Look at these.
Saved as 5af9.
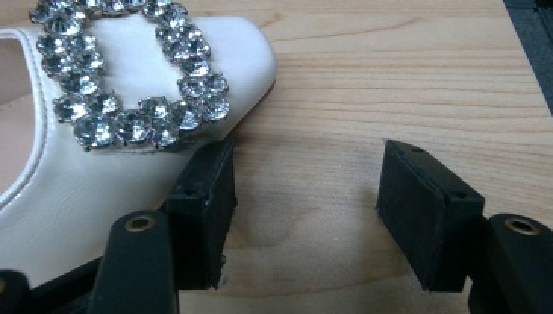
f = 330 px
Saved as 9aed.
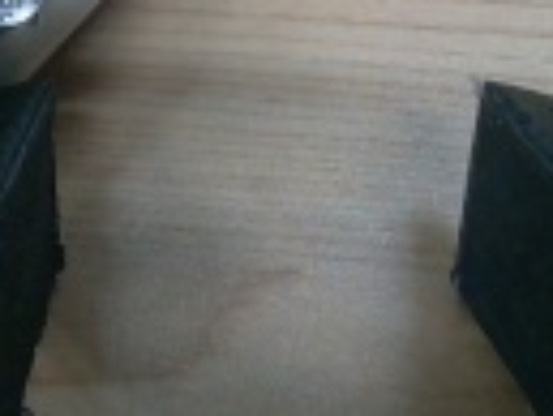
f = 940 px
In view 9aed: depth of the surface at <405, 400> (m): 0.109
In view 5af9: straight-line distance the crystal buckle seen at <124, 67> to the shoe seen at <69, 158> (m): 0.030
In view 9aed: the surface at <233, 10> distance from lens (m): 0.128
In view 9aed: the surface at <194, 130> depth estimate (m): 0.120
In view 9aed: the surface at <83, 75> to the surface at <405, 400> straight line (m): 0.057
